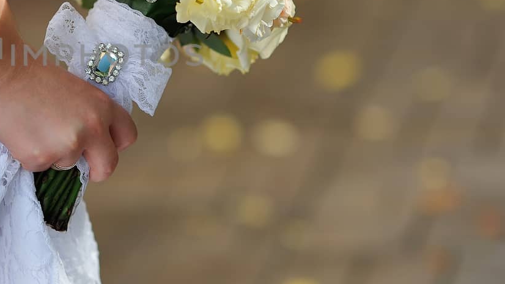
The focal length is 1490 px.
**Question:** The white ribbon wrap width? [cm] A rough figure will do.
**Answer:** To fit around the white ribbon wrap, the fingers should spread 9 cm.

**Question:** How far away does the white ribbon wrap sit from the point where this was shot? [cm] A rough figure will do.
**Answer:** The distance between the camera and the white ribbon wrap comes out to 97 cm.

